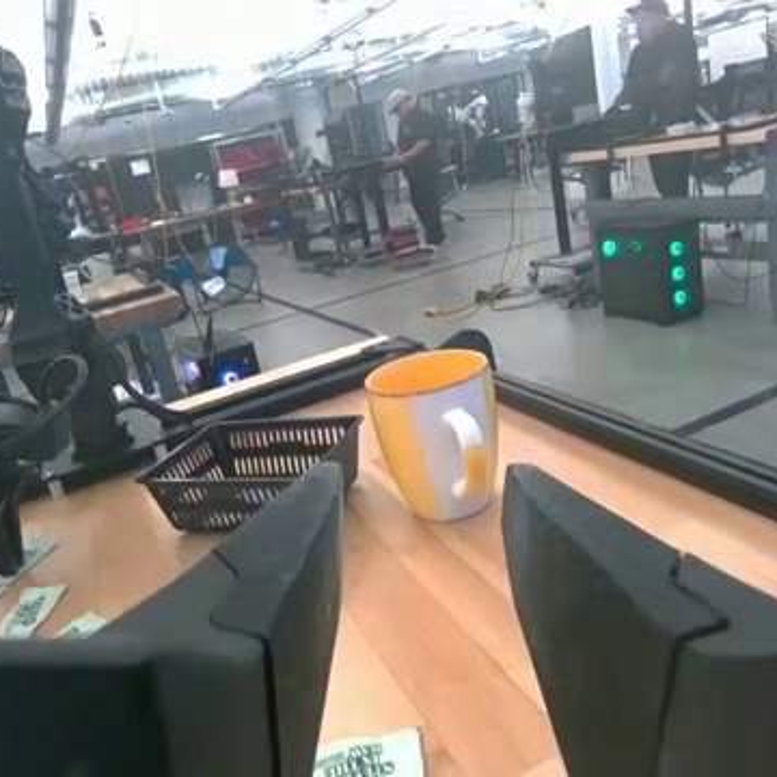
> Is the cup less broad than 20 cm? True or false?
True.
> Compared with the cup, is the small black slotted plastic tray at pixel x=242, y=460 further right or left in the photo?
Left.
